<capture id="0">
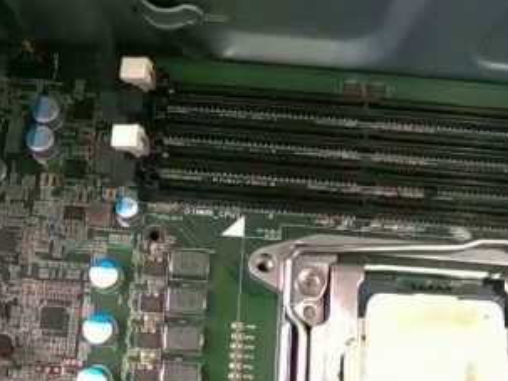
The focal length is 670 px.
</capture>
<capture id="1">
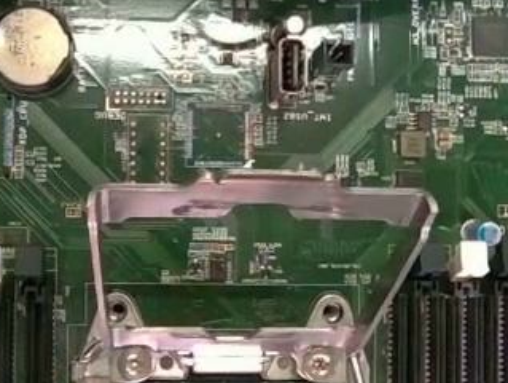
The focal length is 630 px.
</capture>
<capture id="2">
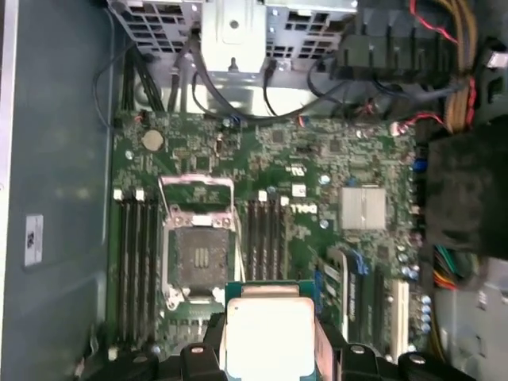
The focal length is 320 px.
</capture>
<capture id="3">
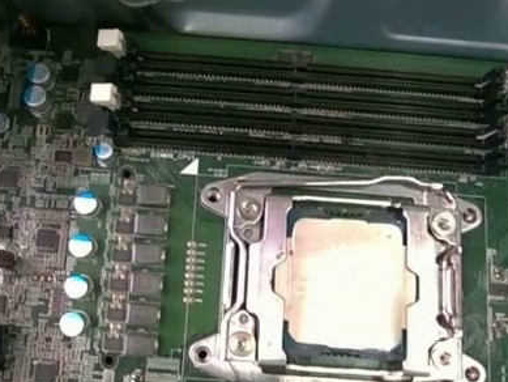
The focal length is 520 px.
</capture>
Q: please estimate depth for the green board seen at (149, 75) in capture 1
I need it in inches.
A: The green board seen at (149, 75) in capture 1 sits about 6.5 inches away.
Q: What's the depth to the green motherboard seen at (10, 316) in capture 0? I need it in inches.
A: I'd estimate 7.2 inches.
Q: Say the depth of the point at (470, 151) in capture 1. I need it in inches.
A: About 7.0 inches from the camera.
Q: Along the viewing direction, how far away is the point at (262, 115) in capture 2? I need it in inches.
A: About 13.1 inches.
